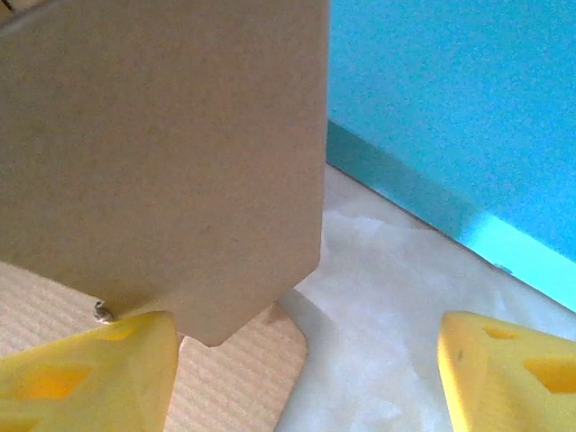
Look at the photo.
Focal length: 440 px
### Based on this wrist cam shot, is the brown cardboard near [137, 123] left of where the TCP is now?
Yes.

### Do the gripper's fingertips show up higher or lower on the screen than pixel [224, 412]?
Higher.

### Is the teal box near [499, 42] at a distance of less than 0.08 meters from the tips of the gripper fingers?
No.

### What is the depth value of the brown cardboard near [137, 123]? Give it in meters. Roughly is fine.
0.06 meters.

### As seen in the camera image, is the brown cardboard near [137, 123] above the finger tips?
Yes.

